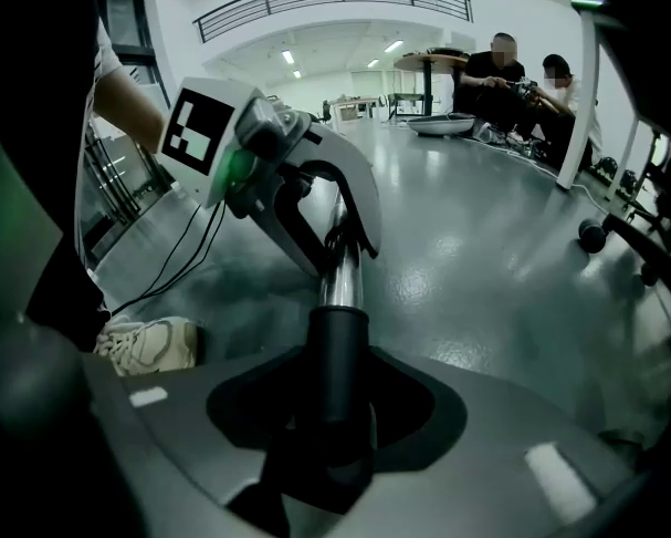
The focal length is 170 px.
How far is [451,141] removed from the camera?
0.700m

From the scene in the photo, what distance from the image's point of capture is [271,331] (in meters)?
0.200

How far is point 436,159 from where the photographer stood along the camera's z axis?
19.21 inches

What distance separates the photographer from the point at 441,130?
70.8 cm

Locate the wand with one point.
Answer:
[342,281]

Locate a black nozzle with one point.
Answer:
(339, 362)
